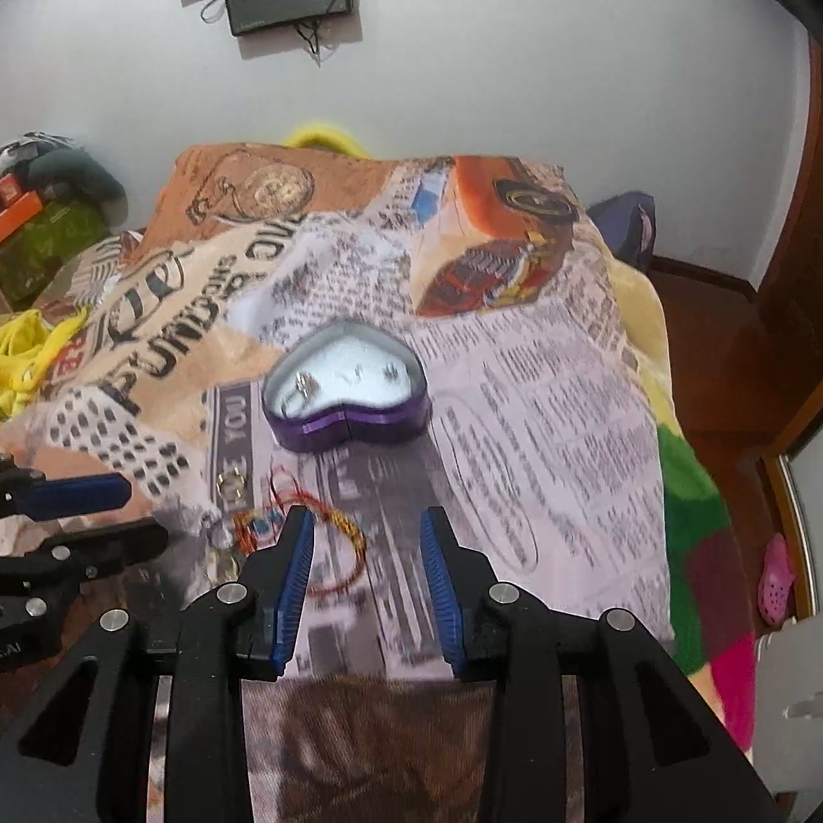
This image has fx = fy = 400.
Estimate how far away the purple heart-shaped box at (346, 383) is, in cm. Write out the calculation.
Actual span ~ 10.1 cm
Edges: (261, 393), (424, 375)
Apparent span = sqrt((424 - 261)**2 + (393 - 375)**2) = 164 px
Distance = focal length * actual span / apparent span = 400 * 10.1 / 164 = 24.6 cm
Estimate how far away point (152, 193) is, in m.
1.30
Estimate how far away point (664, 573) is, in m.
0.16
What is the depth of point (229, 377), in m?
0.29
